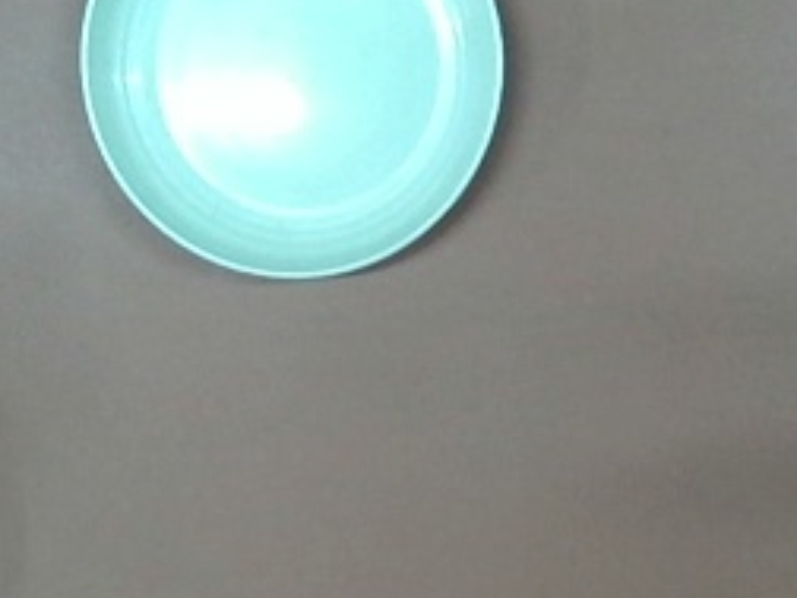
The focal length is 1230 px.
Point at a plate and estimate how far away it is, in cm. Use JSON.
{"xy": [292, 55], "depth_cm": 59.1}
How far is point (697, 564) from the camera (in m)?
0.639
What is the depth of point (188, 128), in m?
0.596
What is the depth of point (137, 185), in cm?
58.7
